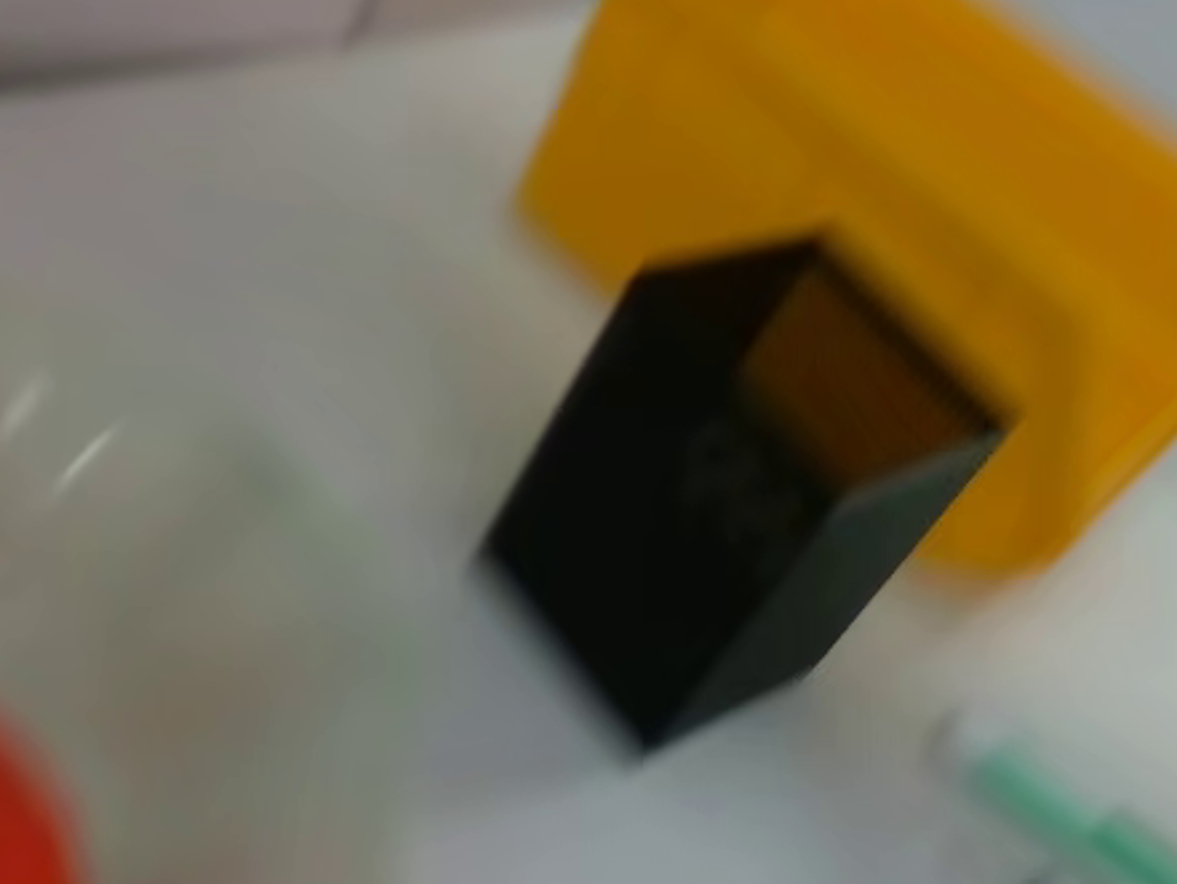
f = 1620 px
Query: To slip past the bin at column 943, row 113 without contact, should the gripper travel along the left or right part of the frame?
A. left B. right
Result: A. left
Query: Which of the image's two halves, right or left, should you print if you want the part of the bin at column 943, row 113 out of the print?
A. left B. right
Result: A. left
